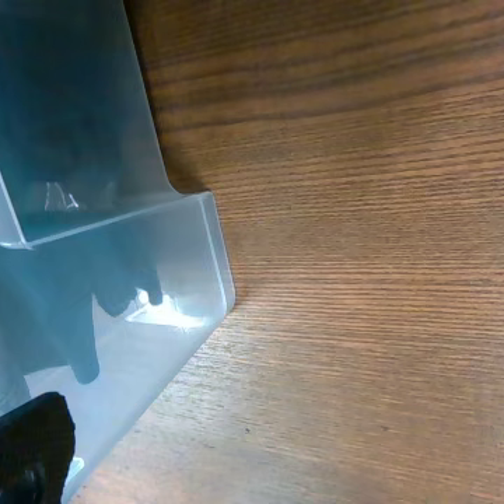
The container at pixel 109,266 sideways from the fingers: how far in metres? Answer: Left by 0.073 meters
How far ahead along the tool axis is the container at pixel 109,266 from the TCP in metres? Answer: About 0.093 meters
